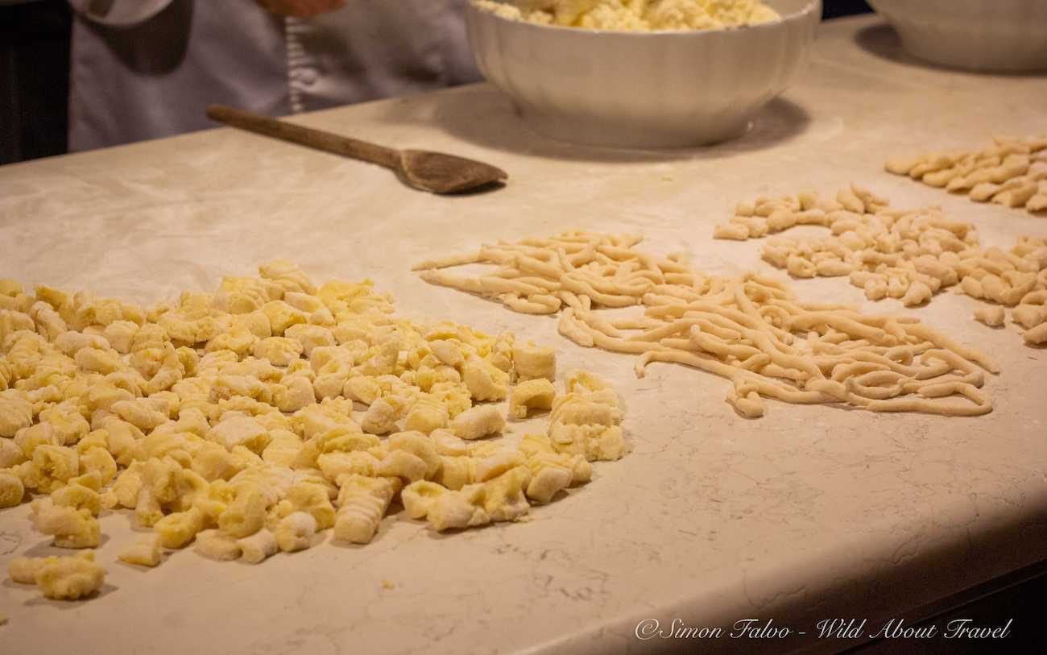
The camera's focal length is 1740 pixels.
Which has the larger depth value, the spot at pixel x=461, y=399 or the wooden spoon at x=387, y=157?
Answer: wooden spoon at x=387, y=157
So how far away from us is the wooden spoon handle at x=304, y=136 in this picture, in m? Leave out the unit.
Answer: 1.680
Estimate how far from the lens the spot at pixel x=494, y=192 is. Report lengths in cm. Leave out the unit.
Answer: 158.5
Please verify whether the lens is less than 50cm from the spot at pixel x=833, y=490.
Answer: Nope.
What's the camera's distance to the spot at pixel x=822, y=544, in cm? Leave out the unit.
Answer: 110.2
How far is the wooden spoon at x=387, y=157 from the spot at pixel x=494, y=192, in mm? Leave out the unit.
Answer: 113
